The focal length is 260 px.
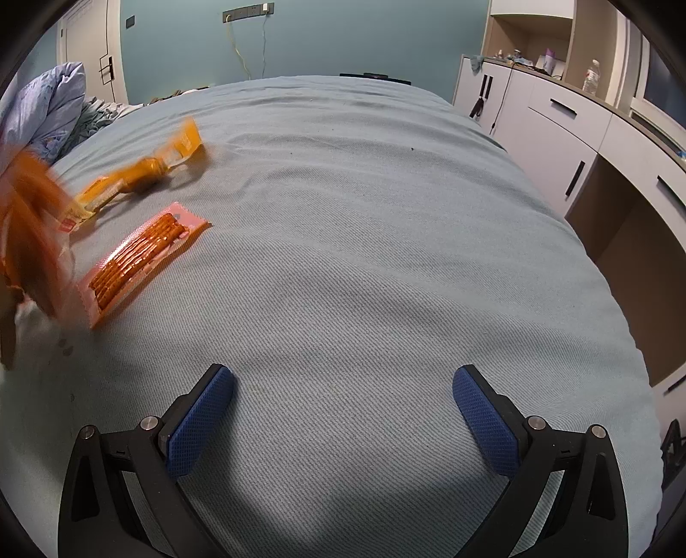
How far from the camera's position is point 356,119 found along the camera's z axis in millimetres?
275

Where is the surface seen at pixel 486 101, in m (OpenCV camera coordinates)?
(0.773, -1.026, 0.983)

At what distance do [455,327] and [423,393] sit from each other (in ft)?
0.12

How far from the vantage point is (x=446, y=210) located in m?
0.17

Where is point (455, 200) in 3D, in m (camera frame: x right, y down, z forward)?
(0.084, -0.069, 0.177)

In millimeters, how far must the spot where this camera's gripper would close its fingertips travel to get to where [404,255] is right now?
67

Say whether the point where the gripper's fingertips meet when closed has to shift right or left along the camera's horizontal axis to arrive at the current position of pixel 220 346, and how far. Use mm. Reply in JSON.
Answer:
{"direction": "left", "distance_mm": 56}

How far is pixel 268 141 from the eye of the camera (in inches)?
8.84

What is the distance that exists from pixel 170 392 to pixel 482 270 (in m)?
0.17

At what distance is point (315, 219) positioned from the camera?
154 mm

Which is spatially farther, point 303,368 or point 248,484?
point 303,368

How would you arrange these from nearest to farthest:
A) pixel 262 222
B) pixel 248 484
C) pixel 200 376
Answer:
pixel 248 484, pixel 200 376, pixel 262 222

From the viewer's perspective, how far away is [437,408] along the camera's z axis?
9.9 cm

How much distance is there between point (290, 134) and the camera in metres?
0.23

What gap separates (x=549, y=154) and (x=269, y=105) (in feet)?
3.18

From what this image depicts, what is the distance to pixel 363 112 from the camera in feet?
0.99

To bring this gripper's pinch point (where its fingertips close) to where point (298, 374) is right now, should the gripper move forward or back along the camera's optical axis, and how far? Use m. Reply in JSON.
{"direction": "back", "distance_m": 0.024}

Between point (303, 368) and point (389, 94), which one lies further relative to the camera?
point (389, 94)

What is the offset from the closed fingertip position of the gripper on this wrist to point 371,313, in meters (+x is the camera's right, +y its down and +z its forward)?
(0.012, -0.027, -0.008)

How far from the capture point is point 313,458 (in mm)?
85

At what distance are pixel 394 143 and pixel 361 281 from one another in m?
0.18

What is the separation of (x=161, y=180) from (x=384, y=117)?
0.899 ft

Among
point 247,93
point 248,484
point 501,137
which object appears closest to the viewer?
point 248,484

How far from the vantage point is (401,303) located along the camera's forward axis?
124 mm

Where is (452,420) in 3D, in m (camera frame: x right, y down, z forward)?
(0.046, 0.053, 0.095)

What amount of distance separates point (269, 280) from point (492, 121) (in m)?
1.44
